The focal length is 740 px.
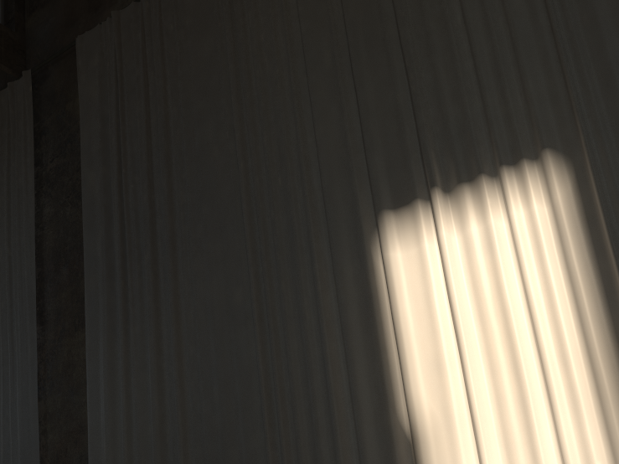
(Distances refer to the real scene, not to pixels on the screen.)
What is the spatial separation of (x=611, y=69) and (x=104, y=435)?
642 cm

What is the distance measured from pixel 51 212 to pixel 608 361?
7.66 m

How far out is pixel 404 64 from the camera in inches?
299

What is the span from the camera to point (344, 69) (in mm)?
7961

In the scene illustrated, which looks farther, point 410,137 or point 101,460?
point 101,460

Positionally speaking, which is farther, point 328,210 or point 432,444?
point 328,210

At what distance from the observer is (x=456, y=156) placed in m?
6.88

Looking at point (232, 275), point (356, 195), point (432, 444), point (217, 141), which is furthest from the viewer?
point (217, 141)

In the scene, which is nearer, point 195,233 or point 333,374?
point 333,374

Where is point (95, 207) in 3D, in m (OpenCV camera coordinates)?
(-2.72, -0.30, 9.59)

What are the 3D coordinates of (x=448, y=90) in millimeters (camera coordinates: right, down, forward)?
(1310, -1312, 7155)

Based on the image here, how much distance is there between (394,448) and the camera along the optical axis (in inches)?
248

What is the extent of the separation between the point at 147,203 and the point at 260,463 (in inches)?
139

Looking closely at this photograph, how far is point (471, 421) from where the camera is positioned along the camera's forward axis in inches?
239

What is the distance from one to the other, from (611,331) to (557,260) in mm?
757

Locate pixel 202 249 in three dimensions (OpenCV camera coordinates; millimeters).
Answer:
(-1201, 197, 8334)

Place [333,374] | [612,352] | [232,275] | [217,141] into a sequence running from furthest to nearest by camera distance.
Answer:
[217,141], [232,275], [333,374], [612,352]

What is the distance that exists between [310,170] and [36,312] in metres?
4.58

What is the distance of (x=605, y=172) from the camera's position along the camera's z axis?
6109 mm

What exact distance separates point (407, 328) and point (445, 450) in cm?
114

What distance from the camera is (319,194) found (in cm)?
771

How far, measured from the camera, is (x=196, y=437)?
24.9 feet

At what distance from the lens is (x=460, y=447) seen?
6.00 m
